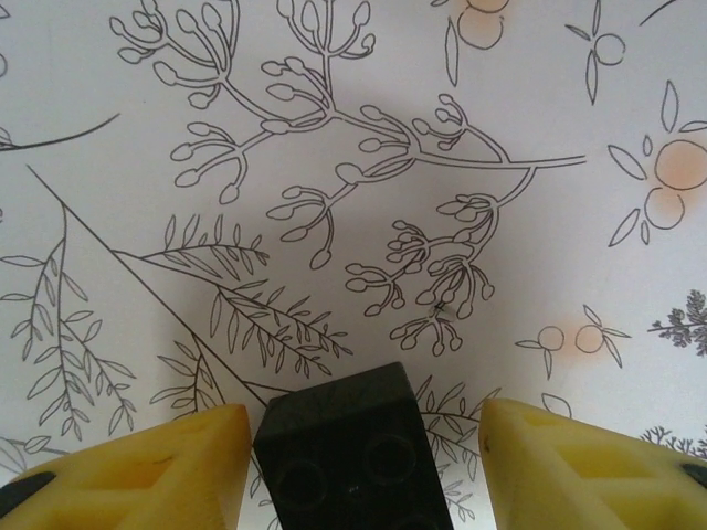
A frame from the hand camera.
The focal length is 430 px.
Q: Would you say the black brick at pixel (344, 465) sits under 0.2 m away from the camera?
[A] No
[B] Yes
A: [B]
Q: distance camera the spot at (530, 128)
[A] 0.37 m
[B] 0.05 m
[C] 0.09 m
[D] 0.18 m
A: [C]
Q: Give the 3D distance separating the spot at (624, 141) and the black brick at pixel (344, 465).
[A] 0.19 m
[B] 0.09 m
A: [B]
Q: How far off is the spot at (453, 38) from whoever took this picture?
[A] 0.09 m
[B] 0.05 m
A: [A]
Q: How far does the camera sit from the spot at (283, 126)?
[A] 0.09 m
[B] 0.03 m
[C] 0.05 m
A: [A]
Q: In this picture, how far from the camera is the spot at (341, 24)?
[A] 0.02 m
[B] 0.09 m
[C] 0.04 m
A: [B]
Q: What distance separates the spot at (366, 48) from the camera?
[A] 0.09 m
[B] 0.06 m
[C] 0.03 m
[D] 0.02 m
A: [A]
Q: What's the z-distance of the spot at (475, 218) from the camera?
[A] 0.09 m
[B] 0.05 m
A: [A]
